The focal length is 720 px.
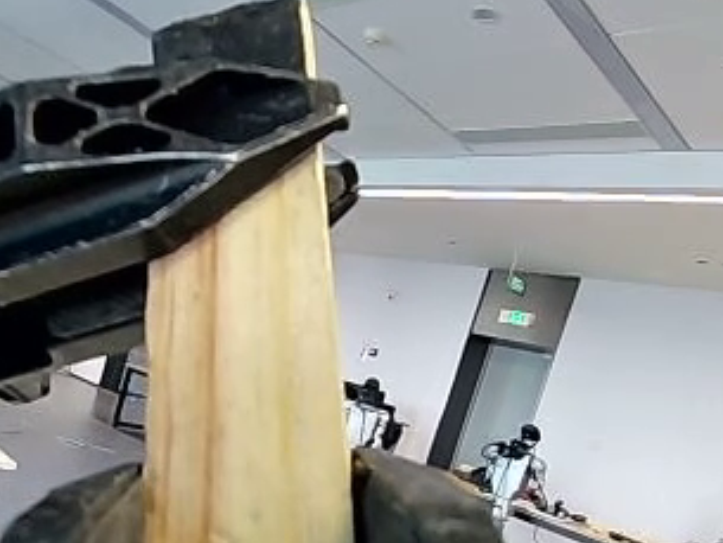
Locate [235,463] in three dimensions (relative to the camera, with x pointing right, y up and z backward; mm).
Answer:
(-15, -24, -85)

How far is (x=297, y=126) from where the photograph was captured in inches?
4.11

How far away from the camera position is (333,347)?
3.85 inches

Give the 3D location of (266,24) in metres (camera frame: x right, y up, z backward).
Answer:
(-0.015, 0.038, -0.120)

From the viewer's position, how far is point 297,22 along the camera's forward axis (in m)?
0.12

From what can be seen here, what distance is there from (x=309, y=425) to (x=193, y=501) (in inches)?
0.69

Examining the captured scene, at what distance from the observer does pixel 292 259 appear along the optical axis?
9.9 cm

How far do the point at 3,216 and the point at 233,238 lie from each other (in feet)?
0.11

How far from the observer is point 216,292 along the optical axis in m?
0.09

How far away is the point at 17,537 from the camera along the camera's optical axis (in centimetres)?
7.1

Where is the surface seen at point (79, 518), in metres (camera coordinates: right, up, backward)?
(-0.031, -0.027, -0.073)

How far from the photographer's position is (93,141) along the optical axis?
10.0cm

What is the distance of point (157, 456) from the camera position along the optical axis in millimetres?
87

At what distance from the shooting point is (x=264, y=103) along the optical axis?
0.11 m
